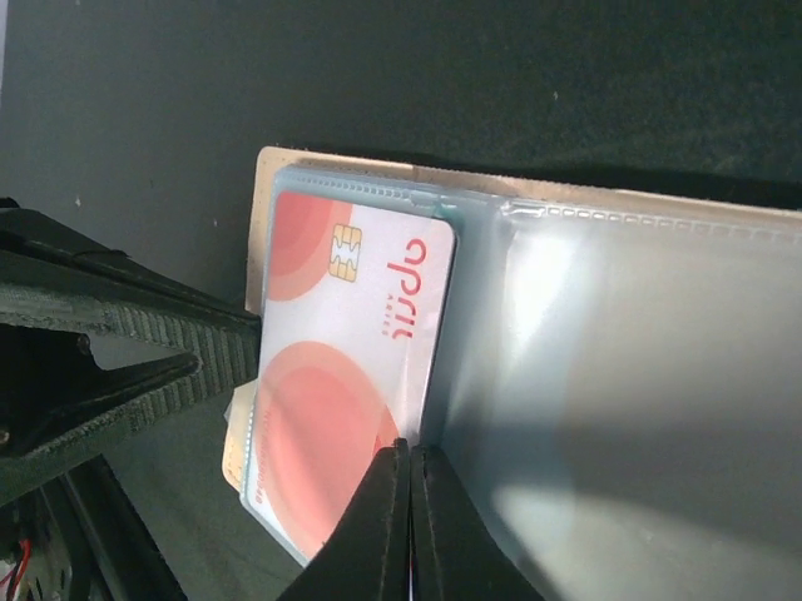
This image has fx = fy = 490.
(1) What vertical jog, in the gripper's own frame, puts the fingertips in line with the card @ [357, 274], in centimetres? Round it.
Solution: up 3 cm
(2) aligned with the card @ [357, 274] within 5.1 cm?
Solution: yes
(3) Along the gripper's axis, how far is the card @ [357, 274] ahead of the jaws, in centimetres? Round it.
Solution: 3 cm
